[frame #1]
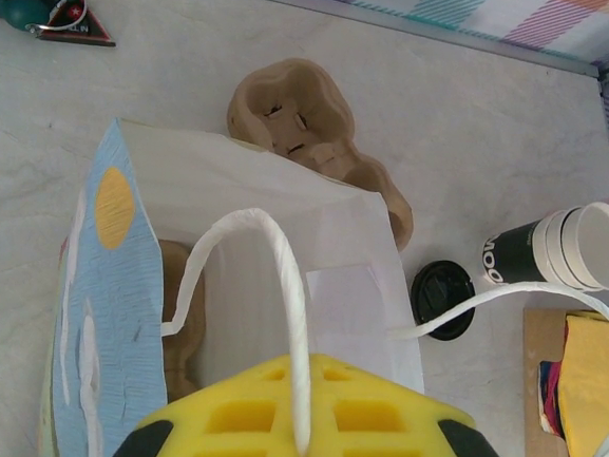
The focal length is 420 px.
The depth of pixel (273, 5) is 490 millimeters.
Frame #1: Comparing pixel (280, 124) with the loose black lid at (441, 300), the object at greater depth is the loose black lid at (441, 300).
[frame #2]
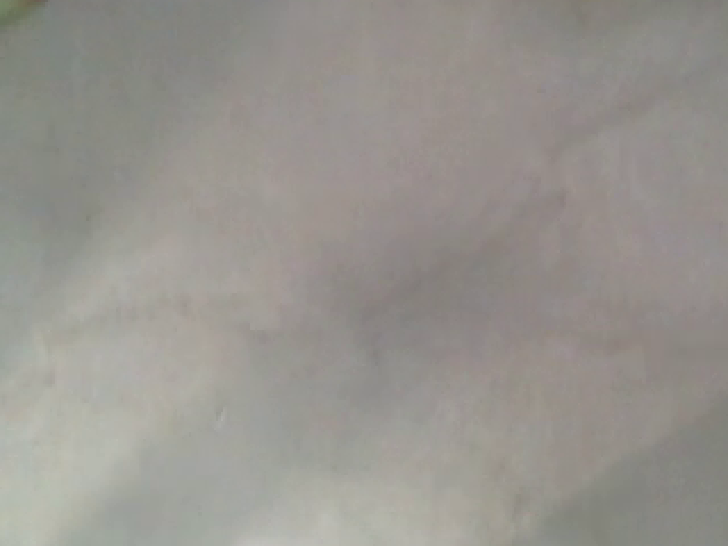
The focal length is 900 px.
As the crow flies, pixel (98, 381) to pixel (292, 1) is 178 millimeters.
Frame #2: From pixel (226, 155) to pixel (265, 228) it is 35 millimeters.
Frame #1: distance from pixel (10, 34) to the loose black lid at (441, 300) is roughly 524 millimeters
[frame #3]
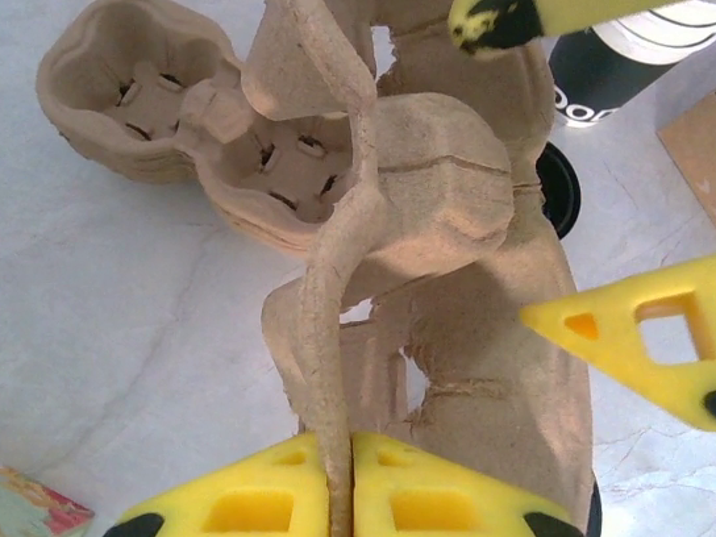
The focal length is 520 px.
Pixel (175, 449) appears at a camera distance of 321 millimeters.
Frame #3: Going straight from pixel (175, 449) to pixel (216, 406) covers 36 millimeters.
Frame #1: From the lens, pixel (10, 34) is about 379 millimeters away.
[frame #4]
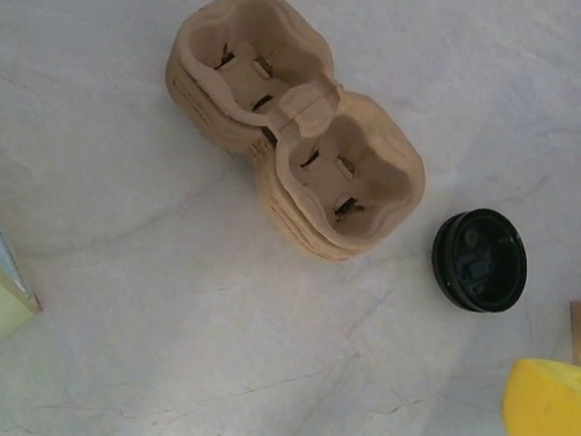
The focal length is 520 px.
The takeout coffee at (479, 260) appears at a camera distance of 490 millimeters.
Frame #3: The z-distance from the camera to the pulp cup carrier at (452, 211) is 104 millimeters.
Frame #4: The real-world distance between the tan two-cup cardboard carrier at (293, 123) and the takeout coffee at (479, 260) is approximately 233 millimeters.
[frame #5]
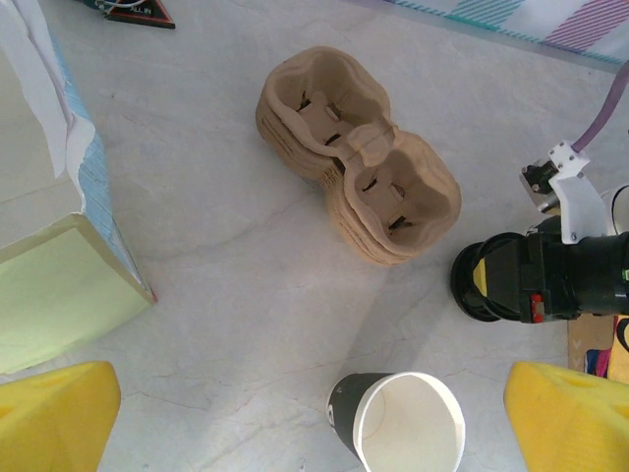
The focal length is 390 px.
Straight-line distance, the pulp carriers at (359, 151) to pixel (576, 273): 191 millimeters.
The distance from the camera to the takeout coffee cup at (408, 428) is 350 millimeters.
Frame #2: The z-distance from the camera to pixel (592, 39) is 311 millimeters.
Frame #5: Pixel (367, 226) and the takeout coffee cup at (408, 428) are 189 millimeters apart.
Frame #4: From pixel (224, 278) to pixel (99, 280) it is 97 millimeters.
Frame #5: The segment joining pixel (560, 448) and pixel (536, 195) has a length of 281 millimeters.
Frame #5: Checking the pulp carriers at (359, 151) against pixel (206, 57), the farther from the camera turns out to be pixel (206, 57).
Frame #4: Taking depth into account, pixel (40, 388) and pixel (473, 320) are 371 millimeters apart.
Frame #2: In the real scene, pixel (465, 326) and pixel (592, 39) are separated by 110 millimeters, point to point.
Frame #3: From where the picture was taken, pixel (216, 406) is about 331 millimeters away.
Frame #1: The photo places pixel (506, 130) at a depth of 593 millimeters.
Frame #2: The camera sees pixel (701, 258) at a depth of 291 millimeters.
